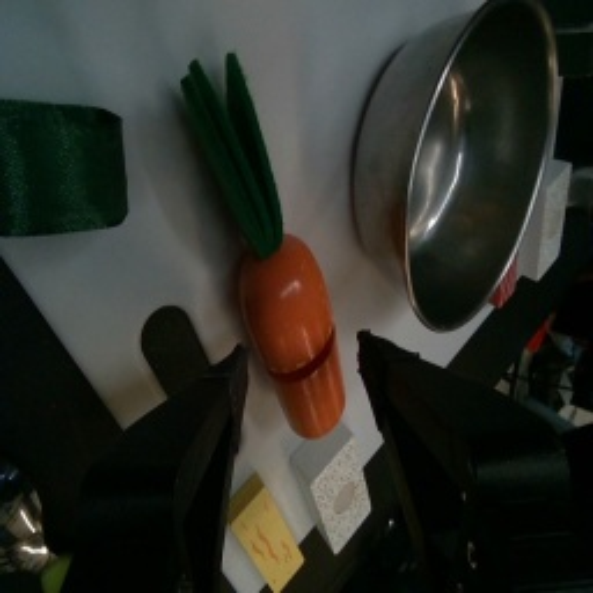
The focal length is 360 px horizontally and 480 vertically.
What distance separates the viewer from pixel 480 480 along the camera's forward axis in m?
0.071

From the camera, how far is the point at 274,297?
0.137 m
